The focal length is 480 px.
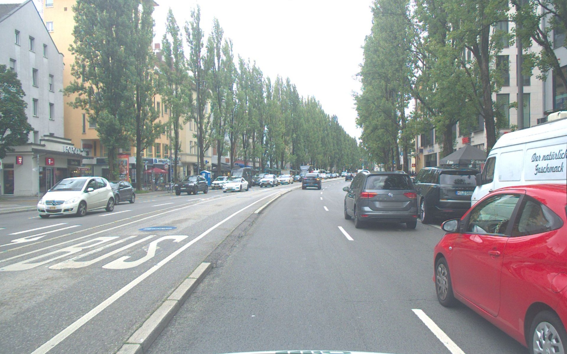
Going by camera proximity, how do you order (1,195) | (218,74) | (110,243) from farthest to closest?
1. (218,74)
2. (1,195)
3. (110,243)

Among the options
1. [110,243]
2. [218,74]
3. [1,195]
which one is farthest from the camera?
[218,74]

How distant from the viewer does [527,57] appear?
1829cm

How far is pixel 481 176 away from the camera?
11.9m

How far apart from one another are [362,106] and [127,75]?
917 inches

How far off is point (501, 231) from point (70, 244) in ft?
29.1

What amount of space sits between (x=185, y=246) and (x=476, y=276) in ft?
20.5

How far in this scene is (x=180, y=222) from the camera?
14304 mm

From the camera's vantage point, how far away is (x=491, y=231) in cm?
489

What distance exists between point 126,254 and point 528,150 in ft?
26.6

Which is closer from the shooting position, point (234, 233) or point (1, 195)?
point (234, 233)

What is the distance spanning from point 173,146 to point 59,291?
5623 cm

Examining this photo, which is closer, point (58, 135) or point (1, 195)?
point (1, 195)

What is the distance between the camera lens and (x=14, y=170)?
149ft

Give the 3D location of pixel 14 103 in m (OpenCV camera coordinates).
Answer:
(-23.87, -5.87, 41.62)

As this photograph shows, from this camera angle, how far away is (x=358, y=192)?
1324cm

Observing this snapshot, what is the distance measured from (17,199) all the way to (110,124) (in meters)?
10.5

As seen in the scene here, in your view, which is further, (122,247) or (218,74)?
(218,74)

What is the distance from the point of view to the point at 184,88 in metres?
69.9

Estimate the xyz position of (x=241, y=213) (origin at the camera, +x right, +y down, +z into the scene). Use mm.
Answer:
(-1731, 1375, 17565)

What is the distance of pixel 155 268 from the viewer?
286 inches

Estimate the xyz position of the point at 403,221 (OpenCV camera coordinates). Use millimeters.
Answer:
(3231, 1273, 13389)

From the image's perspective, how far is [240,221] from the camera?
14563 mm
